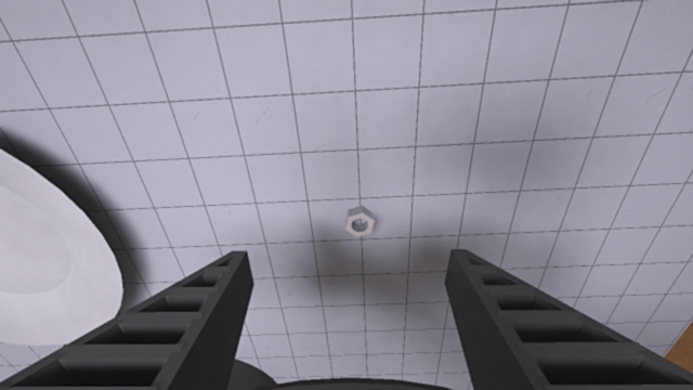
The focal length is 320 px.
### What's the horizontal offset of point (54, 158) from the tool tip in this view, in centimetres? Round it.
left: 13

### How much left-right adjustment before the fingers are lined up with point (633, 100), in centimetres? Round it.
right: 12

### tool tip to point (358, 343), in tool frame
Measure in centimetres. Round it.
right: 1; down: 12; forward: 5

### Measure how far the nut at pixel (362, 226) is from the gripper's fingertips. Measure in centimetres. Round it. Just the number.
5

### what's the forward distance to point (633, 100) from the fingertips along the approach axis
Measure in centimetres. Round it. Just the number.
5

